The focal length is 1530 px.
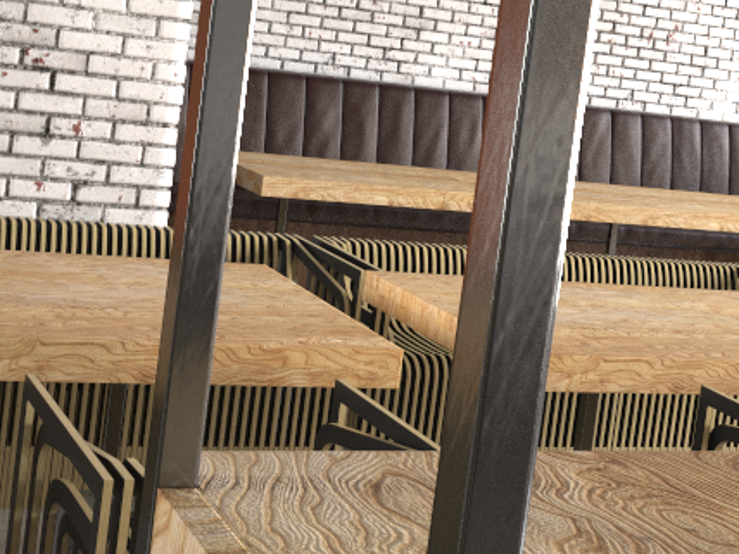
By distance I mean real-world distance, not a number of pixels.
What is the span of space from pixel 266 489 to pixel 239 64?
378 millimetres

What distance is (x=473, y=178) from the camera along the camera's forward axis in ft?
25.3

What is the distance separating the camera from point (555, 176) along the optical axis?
30.9 inches

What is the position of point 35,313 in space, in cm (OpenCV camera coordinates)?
(-71, 7, 334)

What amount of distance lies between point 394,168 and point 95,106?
2.98 meters

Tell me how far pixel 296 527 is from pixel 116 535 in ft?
3.90

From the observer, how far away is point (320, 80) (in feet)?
27.7

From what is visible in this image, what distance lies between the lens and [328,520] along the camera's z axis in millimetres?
1325

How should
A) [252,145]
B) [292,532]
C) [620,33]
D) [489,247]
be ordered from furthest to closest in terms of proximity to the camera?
[620,33] > [252,145] > [292,532] > [489,247]

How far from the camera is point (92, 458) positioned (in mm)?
2493

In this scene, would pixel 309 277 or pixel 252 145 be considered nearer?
pixel 309 277

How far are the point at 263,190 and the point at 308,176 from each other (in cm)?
26

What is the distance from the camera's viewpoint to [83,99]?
489 cm

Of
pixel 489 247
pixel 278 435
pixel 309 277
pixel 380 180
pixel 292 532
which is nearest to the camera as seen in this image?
pixel 489 247

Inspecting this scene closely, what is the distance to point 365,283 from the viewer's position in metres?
4.44

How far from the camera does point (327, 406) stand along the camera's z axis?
4.69 metres

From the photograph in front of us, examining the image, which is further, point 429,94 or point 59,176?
point 429,94

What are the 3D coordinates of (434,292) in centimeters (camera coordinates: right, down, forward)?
(18, 4, 421)

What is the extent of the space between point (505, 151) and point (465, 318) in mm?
94

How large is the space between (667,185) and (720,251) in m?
0.58

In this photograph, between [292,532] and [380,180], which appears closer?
[292,532]

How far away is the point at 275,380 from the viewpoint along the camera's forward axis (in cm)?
331

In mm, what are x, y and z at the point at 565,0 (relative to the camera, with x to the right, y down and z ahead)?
(100, -140, 767)
